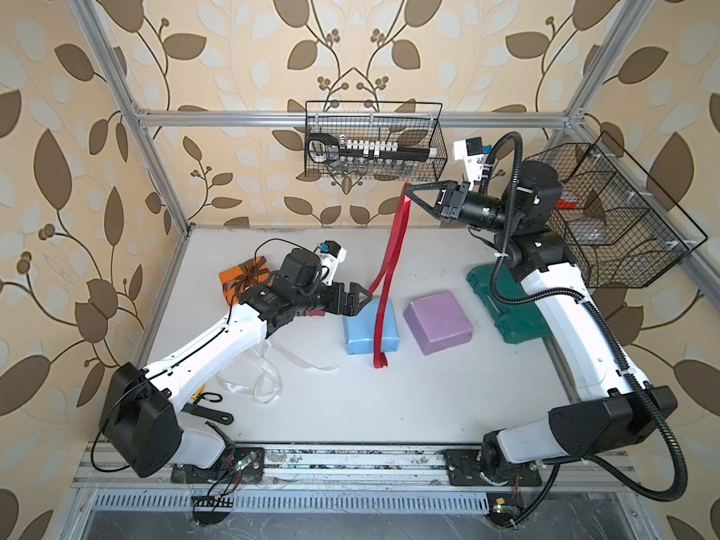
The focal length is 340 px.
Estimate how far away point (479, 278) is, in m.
1.02
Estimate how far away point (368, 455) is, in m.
0.77
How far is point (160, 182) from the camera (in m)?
1.09
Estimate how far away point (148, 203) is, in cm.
103.6
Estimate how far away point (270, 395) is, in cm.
84.7
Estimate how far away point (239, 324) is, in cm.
52.4
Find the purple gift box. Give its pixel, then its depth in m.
(437, 321), 0.902 m
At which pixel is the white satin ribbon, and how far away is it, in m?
(267, 384), 0.870 m
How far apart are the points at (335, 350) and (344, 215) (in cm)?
51.0
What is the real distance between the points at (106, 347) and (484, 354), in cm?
99.6
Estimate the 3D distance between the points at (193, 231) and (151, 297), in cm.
28.4
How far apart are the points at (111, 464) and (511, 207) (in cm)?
96.7
